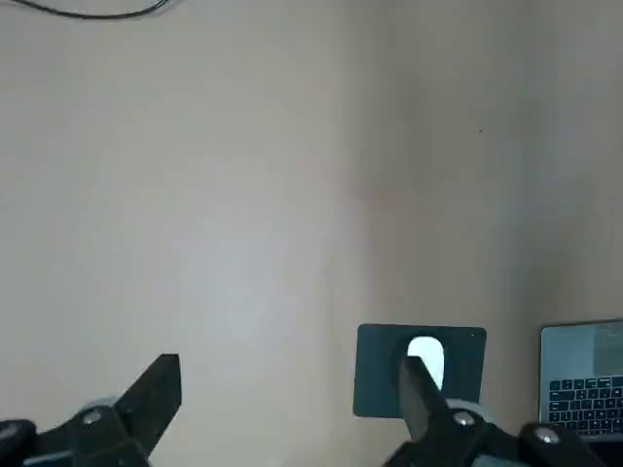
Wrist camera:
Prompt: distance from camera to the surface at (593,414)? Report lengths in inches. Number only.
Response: 24.3

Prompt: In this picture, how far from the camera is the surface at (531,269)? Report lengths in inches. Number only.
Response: 23.2

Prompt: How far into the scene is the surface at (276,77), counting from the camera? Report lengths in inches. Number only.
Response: 21.7

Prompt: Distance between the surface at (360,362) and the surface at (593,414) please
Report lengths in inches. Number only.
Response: 15.6

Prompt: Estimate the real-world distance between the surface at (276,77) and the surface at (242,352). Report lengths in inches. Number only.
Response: 16.9

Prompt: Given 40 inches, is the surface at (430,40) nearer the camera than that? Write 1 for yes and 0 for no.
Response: 1

